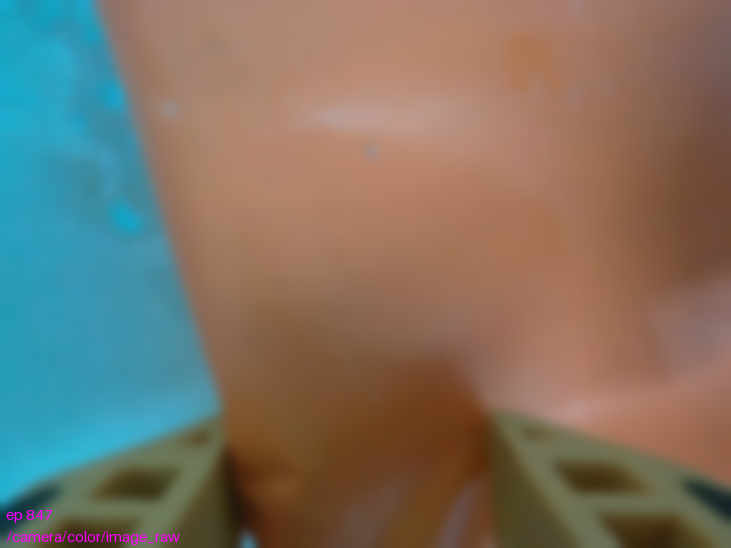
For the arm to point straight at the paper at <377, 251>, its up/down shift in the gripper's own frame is 4.0 cm up.
